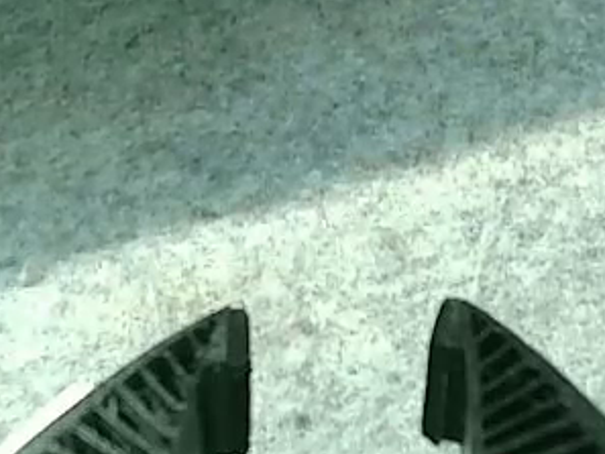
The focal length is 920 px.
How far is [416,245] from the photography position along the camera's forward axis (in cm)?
19.5

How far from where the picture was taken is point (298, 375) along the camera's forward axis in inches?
7.33

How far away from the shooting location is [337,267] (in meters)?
0.20

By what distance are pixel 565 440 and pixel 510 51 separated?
0.432 feet

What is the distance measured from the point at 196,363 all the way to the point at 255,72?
0.413 feet

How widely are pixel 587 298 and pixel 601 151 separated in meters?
0.04

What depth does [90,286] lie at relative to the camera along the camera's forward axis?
0.21 metres

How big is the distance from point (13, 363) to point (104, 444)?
0.11 m

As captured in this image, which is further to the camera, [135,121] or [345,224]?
[135,121]

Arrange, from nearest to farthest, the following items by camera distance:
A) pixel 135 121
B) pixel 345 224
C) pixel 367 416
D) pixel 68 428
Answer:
pixel 68 428
pixel 367 416
pixel 345 224
pixel 135 121

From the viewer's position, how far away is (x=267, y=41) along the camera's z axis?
23.6 cm

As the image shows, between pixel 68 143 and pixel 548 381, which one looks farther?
pixel 68 143

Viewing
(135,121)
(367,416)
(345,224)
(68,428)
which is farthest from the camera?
(135,121)

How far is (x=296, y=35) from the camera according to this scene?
0.23 m

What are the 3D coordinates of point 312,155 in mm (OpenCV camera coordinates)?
(2, -17, 214)

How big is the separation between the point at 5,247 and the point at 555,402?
0.15m

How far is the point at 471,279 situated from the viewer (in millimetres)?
188

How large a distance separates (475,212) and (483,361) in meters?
0.08

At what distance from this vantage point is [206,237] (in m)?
0.21

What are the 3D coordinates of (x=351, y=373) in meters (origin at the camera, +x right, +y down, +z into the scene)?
(0.010, 0.029, 0.184)

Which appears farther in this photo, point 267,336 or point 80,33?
point 80,33

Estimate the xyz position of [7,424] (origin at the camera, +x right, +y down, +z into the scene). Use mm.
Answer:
(-62, 41, 197)

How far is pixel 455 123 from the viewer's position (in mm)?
209
